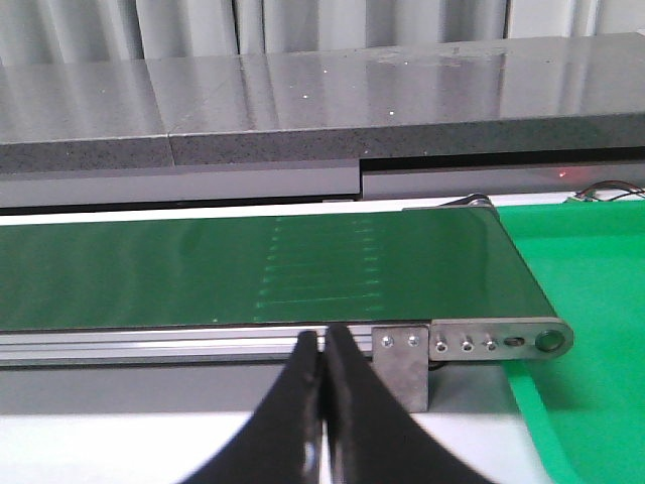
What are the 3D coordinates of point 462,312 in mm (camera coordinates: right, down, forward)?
(85, 49, 297)

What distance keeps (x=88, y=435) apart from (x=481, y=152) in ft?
1.543

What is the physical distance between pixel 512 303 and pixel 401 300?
66 millimetres

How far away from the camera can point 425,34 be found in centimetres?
112.1

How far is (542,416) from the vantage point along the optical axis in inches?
10.84

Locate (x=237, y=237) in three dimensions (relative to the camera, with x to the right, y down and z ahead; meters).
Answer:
(-0.066, 0.006, 0.399)

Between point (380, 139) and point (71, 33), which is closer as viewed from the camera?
point (380, 139)

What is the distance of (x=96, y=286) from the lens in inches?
13.69

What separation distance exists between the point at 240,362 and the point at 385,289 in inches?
4.60

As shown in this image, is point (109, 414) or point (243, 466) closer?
point (243, 466)

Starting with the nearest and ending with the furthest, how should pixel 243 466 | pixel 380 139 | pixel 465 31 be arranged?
pixel 243 466 < pixel 380 139 < pixel 465 31

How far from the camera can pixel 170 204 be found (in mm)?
636

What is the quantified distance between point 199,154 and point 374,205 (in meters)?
0.218

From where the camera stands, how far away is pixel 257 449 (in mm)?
69

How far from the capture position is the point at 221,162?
58.9 centimetres

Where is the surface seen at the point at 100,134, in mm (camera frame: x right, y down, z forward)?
(-261, -114, 596)

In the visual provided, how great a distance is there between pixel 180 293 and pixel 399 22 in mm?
990

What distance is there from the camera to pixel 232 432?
0.317 m

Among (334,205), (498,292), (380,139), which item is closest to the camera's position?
(498,292)

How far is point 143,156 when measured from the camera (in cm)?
59.1

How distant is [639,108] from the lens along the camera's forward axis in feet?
1.833

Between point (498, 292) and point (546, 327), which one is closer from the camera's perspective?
point (546, 327)

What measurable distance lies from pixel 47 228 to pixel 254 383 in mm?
235
